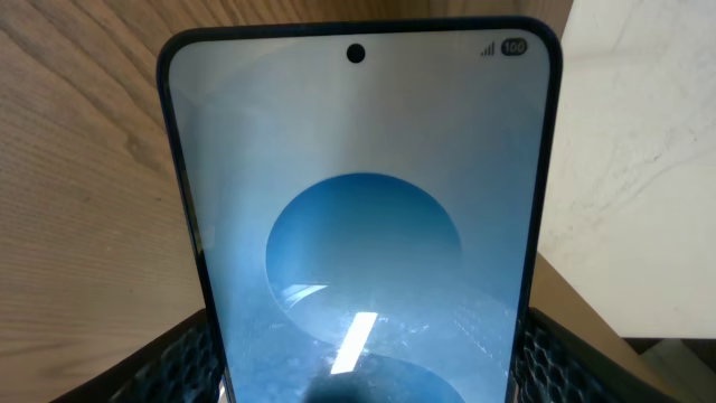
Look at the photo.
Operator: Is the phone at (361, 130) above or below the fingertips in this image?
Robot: above
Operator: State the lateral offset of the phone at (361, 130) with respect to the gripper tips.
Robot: 1 mm right
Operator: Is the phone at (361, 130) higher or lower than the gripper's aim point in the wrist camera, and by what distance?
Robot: 53 mm up
